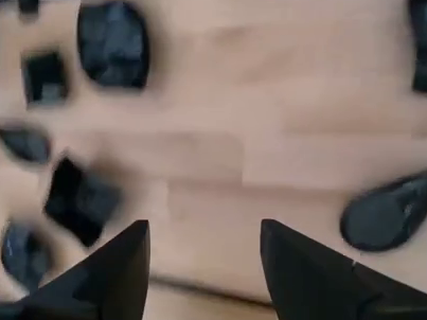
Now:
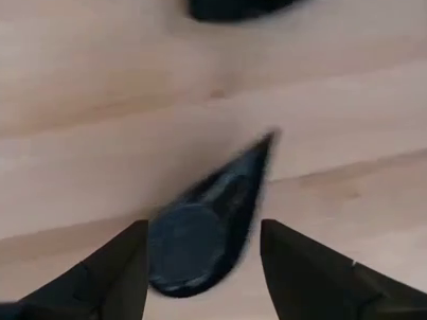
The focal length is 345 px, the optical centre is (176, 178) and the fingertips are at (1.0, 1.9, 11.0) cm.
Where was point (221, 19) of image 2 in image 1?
out of view
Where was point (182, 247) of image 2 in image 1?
[370, 220]
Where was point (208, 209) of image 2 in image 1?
[393, 202]
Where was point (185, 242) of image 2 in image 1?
[373, 217]
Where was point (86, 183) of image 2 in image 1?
[325, 166]
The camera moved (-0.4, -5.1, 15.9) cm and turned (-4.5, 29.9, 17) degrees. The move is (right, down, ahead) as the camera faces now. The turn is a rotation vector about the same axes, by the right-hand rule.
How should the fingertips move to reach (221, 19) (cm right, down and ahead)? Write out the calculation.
In image 1: out of view, so can't triangulate
Depth by eye ≈ 14.6 cm
Right of the camera = (x - centre x) × depth / focal length = (221 - 176) × 14.6 / 345 = 1.9 cm
Down from the camera = (y - centre y) × depth / focal length = (19 - 178) × 14.6 / 345 = -6.7 cm
From the fingertips = (right, down, depth) - fingertips = (1.9, -6.7, 14.6) - (1.0, 1.9, 11.0) = (0.9, -8.6, 3.6) cm
Would the fingertips close on that exact spot? no
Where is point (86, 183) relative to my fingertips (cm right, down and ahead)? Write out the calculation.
In image 1: (325, 166)
Lens distortion: small
Without the rotation = (325, 166) rotated by (4.5, -29.9, -17) degrees = (126, 126)
Shift in y = 126 - 183 = -57 px
Pixels from centre = 126 - 178 = -52 px
Depth = (focal length × move down - pixels from centre × move ahead) / shift = (345 × (-5.1) - (-52) × 15.9) / (-57) = (-1759.5 - (-826.8)) / (-57) = -932.7 / (-57) = 16.4 cm
Right of the camera = (x - centre x) × depth / focal length = (86 - 176) × 16.4 / 345 = -4.3 cm
Down from the camera = (y - centre y) × depth / focal length = (183 - 178) × 16.4 / 345 = 0.2 cm
From the fingertips = (right, down, depth) - fingertips = (-4.3, 0.2, 16.4) - (1.0, 1.9, 11.0) = (-5.3, -1.7, 5.4) cm
Would the fingertips close on that exact spot? no
